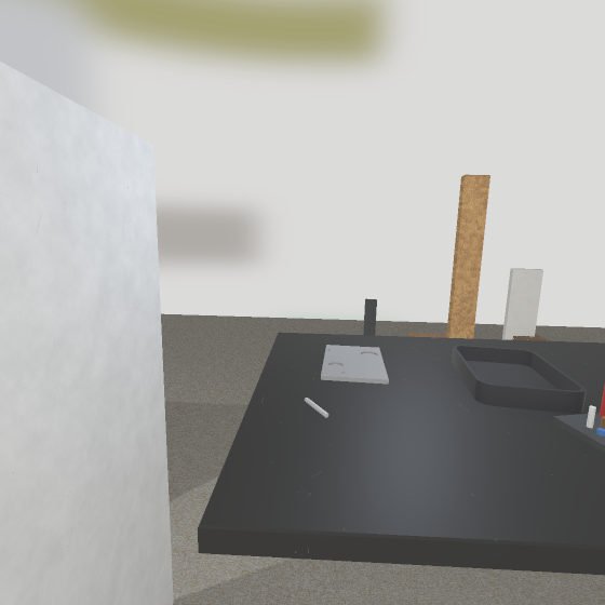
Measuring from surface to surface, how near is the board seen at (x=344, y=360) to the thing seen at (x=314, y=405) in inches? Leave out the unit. 3.7
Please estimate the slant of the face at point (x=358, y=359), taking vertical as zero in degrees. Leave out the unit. 88
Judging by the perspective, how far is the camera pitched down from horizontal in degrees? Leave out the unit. 10
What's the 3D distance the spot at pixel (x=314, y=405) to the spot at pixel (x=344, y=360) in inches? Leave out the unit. 8.7
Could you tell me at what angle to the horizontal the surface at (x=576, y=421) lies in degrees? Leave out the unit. 1
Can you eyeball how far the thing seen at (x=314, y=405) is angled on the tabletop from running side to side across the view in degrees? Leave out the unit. 61
